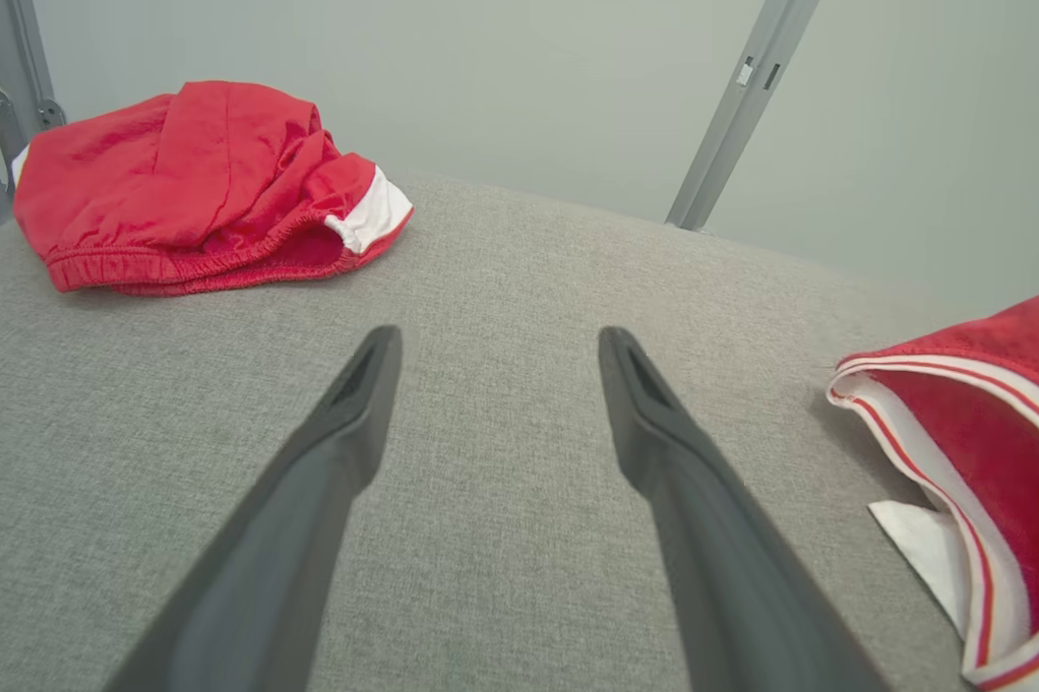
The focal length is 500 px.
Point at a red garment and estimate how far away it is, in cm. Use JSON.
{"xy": [192, 192], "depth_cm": 28.5}
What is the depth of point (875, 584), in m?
0.205
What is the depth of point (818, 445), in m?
0.257
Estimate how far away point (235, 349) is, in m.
0.235
